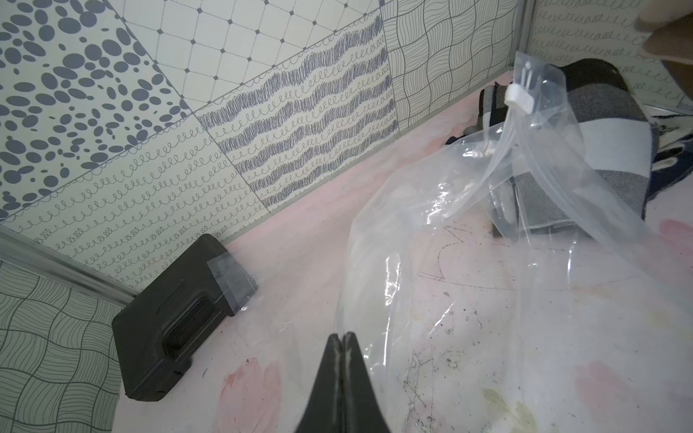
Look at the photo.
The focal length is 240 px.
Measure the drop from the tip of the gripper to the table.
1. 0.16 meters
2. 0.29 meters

2

